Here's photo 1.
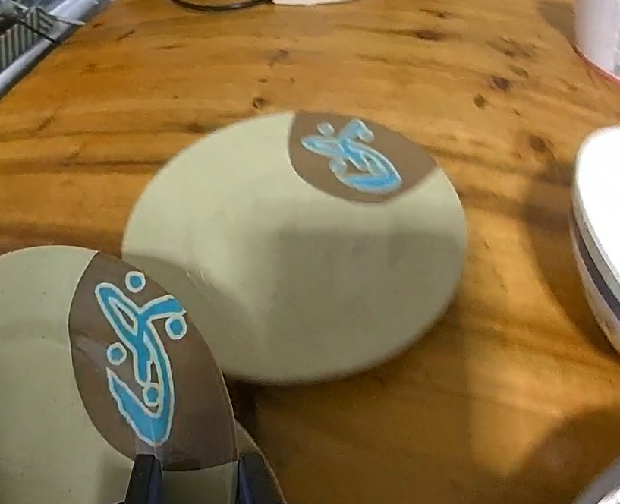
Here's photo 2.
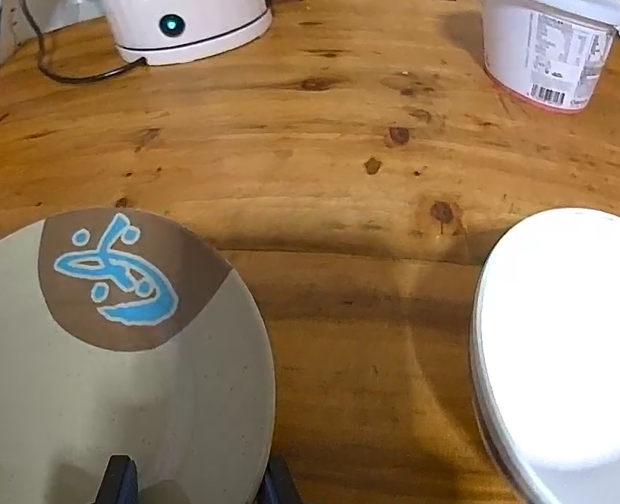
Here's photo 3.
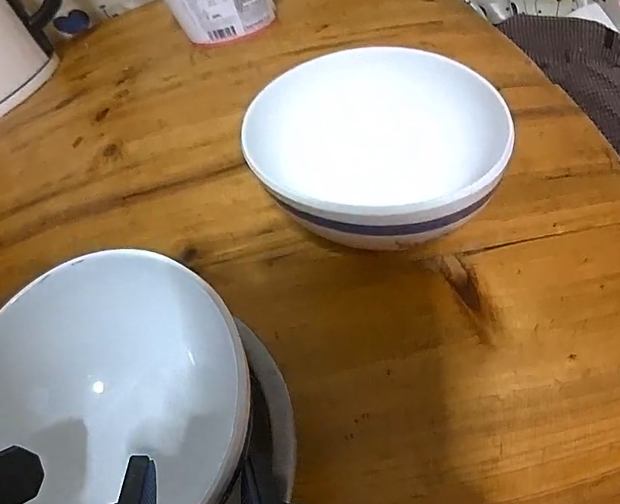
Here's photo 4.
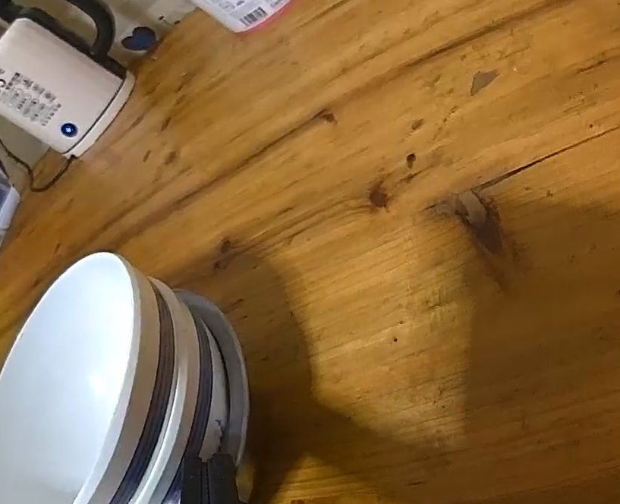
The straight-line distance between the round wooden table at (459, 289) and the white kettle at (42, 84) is 51.6cm.
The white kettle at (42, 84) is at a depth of 46.3cm.
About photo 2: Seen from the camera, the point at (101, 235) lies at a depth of 15.5cm.
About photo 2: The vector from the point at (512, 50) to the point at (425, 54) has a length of 8.0cm.
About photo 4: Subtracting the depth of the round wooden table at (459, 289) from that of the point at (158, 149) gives 22.2cm.
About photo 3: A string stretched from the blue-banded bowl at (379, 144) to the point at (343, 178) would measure 2.7cm.
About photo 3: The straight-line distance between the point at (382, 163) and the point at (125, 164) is 18.1cm.
